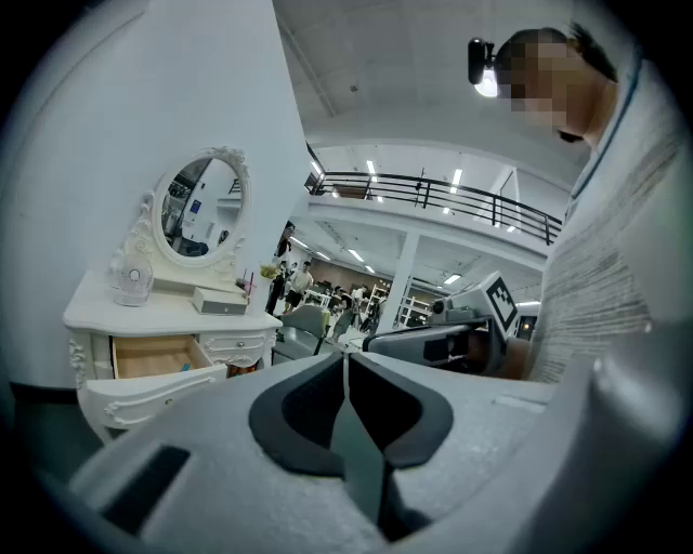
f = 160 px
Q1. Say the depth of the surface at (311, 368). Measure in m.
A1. 0.08 metres

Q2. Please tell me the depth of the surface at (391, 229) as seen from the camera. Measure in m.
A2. 3.20 metres

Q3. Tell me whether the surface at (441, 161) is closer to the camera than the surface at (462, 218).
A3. No

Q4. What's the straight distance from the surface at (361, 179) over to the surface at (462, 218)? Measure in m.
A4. 2.62 metres

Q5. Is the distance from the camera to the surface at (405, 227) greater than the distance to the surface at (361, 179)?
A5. No

